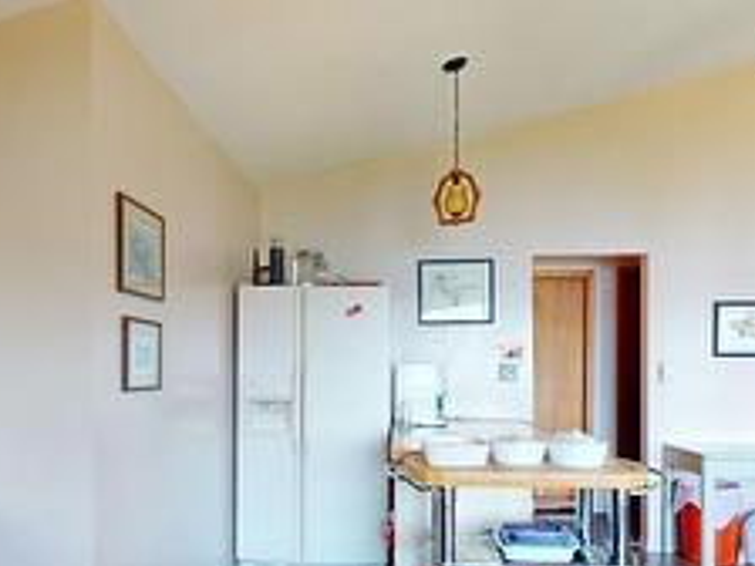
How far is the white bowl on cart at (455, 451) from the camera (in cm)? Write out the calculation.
Edge pixels: (421, 450), (489, 450)
Real size ≈ 24.2 cm
Apparent size = 489 − 421 = 68 px
Focal length ≈ 800 px
Depth = focal length × real size ÷ apparent size = 800 × 24.2 ÷ 68 = 284.7 cm
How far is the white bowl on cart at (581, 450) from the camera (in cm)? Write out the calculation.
Edge pixels: (547, 450), (608, 450)
Real size ≈ 21.7 cm
Apparent size = 608 − 547 = 61 px
Depth = focal length × real size ÷ apparent size = 800 × 21.7 ÷ 61 = 284.6 cm
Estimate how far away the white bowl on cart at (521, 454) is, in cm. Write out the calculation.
Edge pixels: (489, 452), (546, 452)
Real size ≈ 20.6 cm
Apparent size = 546 − 489 = 57 px
Depth = focal length × real size ÷ apparent size = 800 × 20.6 ÷ 57 = 289.1 cm
